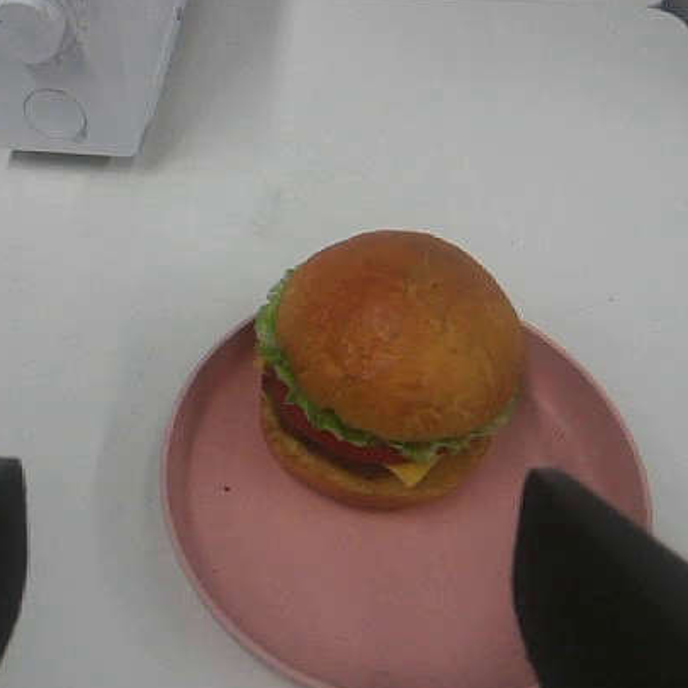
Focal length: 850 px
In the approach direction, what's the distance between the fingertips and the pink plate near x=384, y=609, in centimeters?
Roughly 17.5 centimeters.
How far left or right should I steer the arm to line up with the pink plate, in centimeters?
4.6 centimeters to the right.
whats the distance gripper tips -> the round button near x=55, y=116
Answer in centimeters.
Roughly 42.7 centimeters.
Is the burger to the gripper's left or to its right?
Right.
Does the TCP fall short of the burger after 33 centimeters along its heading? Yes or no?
No.
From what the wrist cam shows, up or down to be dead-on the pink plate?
Down.
